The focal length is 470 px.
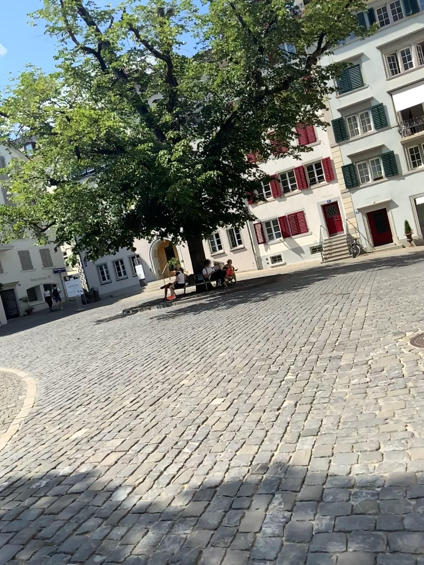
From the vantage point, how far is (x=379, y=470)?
2656 mm

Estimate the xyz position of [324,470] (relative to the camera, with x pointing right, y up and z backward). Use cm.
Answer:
(66, -112, -279)

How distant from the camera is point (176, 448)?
3613 millimetres

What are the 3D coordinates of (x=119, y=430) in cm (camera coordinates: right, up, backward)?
(-85, -136, -428)

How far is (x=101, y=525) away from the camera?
9.06ft

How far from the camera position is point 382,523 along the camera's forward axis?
2.19 metres

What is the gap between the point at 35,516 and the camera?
3.01 metres

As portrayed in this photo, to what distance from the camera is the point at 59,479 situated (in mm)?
3453

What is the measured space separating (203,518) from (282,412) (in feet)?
4.58

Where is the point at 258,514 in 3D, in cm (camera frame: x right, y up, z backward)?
(24, -124, -250)

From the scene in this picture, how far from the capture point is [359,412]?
3486 millimetres

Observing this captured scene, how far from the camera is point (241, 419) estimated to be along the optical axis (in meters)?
3.88

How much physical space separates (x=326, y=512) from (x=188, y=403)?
2384 millimetres

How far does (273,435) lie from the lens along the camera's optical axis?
3.44 m
